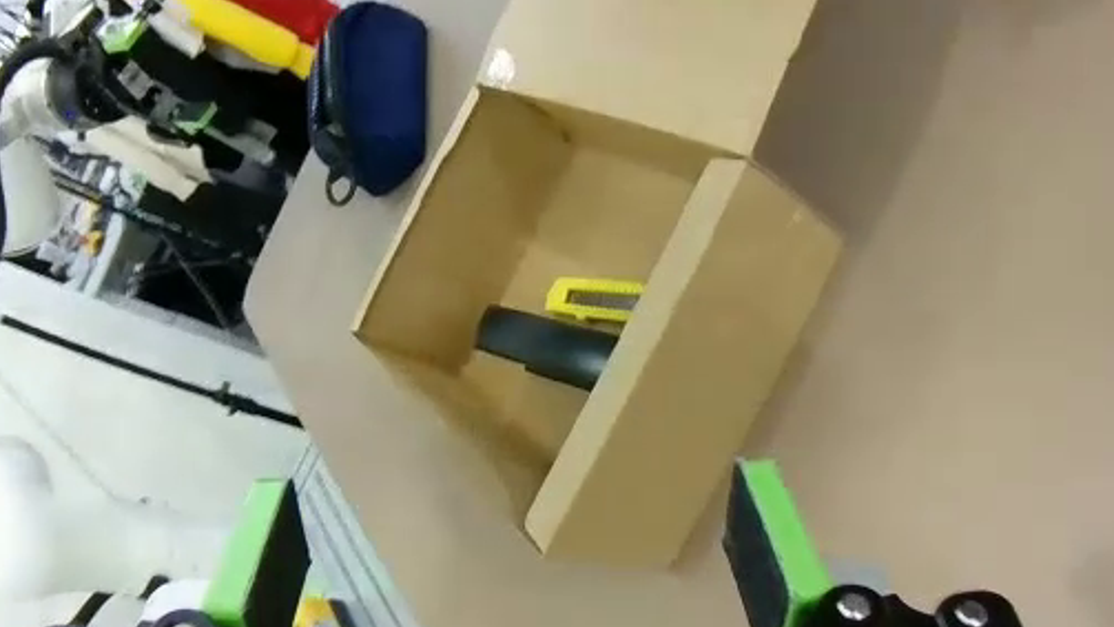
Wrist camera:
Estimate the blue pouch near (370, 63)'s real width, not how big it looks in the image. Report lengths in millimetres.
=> 108 millimeters.
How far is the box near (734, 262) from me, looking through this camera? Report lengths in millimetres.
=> 316 millimeters.
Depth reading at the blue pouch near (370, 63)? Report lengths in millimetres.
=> 732 millimeters.
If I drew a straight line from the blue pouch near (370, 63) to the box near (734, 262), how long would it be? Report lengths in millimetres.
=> 504 millimeters.
